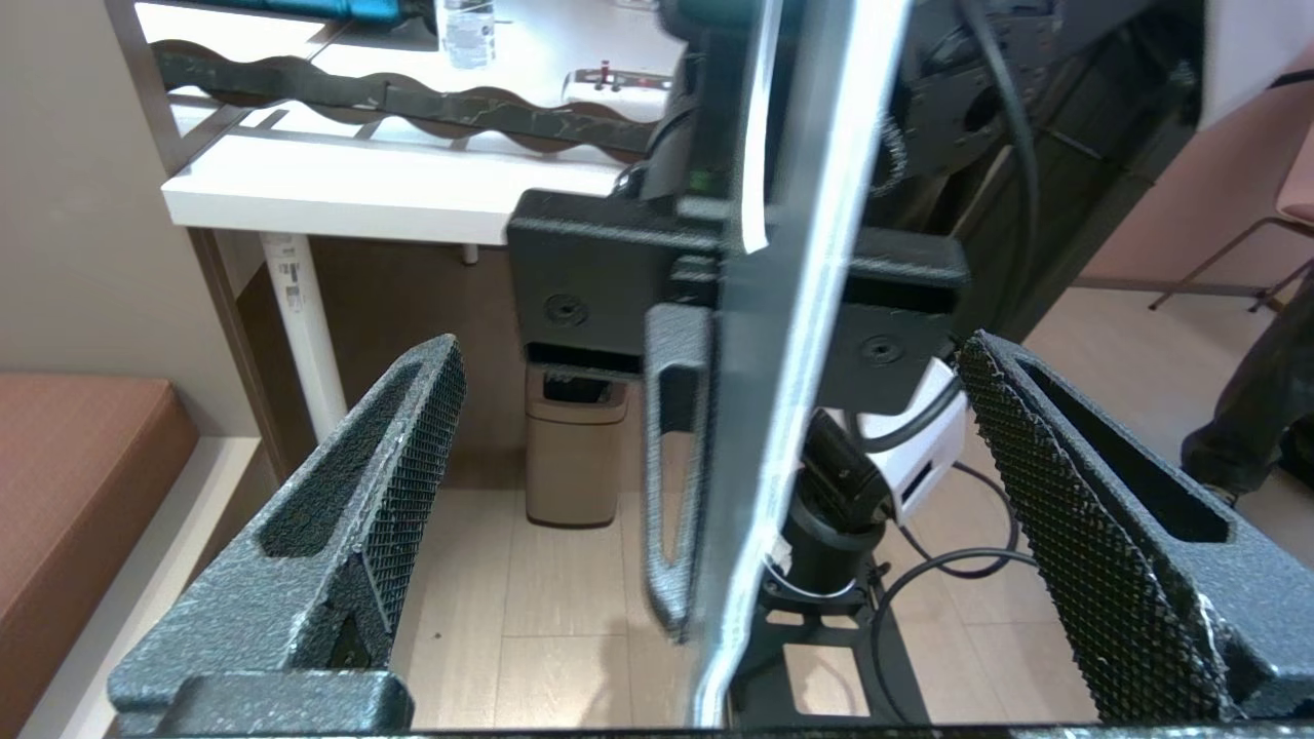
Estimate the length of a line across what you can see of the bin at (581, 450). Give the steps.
True span ≈ 14.9 cm
Edge pixels: (527, 442), (621, 456)
Span in the image = √((621 - 527)² + (456 - 442)²) = 95 px
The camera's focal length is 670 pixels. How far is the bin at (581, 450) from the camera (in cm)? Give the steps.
Depth = focal length · true span / span in the image = 670 · 14.9 / 95 = 105.1 cm
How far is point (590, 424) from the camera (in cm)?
101.5
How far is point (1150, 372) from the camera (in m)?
1.84
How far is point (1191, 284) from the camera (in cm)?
218.0
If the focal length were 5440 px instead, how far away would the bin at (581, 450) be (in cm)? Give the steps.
Depth = focal length · true span / span in the image = 5440 · 14.9 / 95 = 853.2 cm
